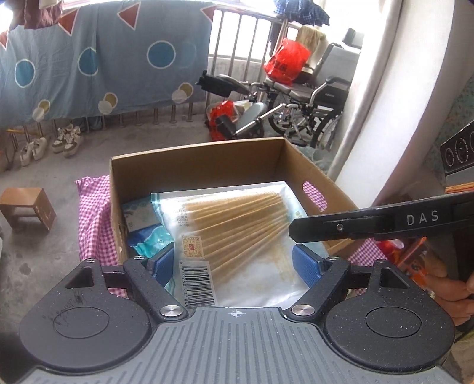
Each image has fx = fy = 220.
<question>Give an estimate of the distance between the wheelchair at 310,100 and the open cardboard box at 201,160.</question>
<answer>935 mm</answer>
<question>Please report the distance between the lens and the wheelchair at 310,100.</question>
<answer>1084 mm</answer>
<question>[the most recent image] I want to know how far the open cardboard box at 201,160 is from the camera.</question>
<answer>403 mm</answer>
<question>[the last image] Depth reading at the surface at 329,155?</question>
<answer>1261 mm</answer>
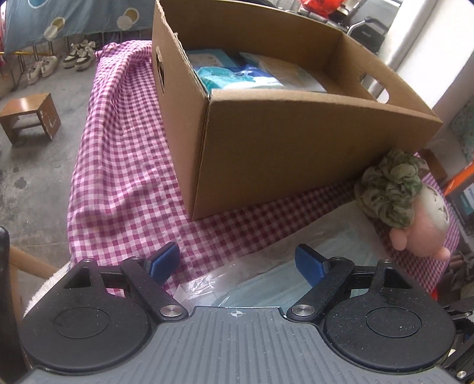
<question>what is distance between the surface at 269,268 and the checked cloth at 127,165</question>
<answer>145 mm</answer>
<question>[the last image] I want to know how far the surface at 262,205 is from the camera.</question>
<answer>186 mm</answer>
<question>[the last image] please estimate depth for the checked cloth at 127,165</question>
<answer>175 mm</answer>
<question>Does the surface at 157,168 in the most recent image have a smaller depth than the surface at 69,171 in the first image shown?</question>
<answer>yep</answer>
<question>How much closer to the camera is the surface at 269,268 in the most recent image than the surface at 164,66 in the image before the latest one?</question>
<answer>1147 mm</answer>
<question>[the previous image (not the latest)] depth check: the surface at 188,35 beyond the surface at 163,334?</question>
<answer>yep</answer>
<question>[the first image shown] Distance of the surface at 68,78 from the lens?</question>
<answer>1002 mm</answer>
